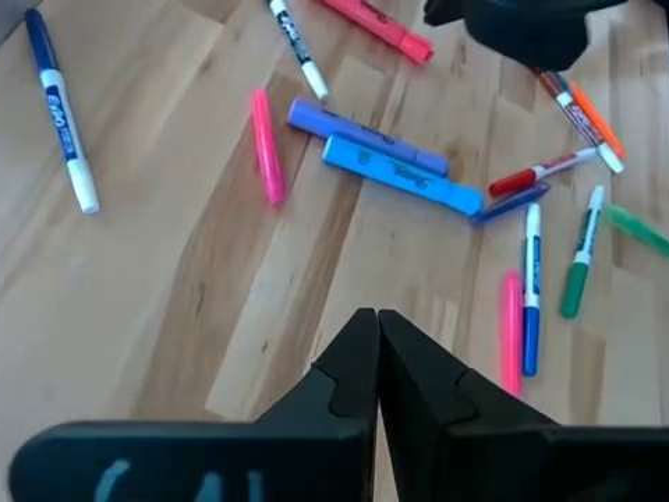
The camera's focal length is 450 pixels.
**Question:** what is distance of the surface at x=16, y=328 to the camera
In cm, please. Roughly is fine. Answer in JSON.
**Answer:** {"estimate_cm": 22}

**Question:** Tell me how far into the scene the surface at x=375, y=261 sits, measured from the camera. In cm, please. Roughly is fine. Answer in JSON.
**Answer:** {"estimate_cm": 29}

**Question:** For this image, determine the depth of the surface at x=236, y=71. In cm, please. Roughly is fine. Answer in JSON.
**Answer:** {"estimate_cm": 32}

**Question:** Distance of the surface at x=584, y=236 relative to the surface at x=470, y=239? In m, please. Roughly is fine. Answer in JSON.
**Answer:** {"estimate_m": 0.11}

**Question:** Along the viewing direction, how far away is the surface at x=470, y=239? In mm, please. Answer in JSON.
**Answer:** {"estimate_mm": 326}

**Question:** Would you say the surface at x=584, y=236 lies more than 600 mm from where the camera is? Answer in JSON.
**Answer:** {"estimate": false}

